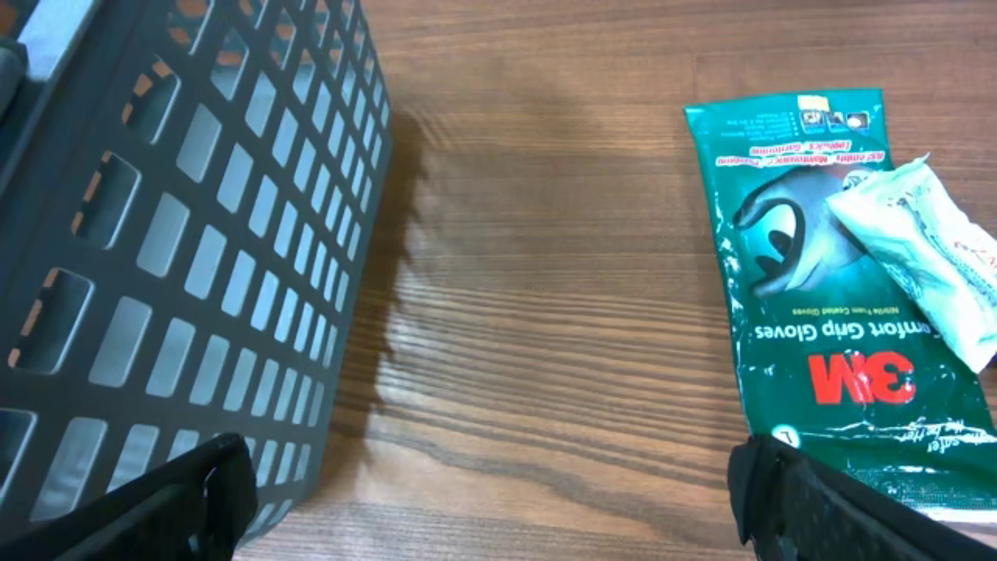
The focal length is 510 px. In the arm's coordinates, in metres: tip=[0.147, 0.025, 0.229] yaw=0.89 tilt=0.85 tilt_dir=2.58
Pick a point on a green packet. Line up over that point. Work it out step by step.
Green packet: at (860, 390)
Where the gripper would land: (550, 478)
Gap right in the image ≈ 0.187 m
Gap up in the image ≈ 0.050 m
Image right, in the arm's axes = (cos(yaw), sin(yaw)) = (cos(0.89), sin(0.89)) = (0.629, 0.777)
Image up, in the arm's axes = (-sin(yaw), cos(yaw)) = (-0.777, 0.629)
Move = gap right × image right + gap up × image up = 0.187 × (0.629, 0.777) + 0.050 × (-0.777, 0.629) = (0.079, 0.177) m
New position = tip + move = (0.147, 0.025) + (0.079, 0.177) = (0.226, 0.202) m
Length of the move = √(0.079² + 0.177²) = 0.194 m
Lined up already (within 0.02 m)? 0.194 ≥ 0.02, so no
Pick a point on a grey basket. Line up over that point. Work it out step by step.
Grey basket: at (195, 147)
Where the gripper would land: (550, 478)
Gap right in the image ≈ -0.113 m
Gap up in the image ≈ 0.105 m
Image right, in the arm's axes = (cos(yaw), sin(yaw)) = (cos(0.89), sin(0.89)) = (0.629, 0.777)
Image up, in the arm's axes = (-sin(yaw), cos(yaw)) = (-0.777, 0.629)
Move = gap right × image right + gap up × image up = -0.113 × (0.629, 0.777) + 0.105 × (-0.777, 0.629) = (-0.153, -0.022) m
New position = tip + move = (0.147, 0.025) + (-0.153, -0.022) = (-0.006, 0.003) m
Length of the move = √((-0.153)² + (-0.022)²) = 0.155 m
Lined up already (within 0.02 m)? 0.155 ≥ 0.02, so no
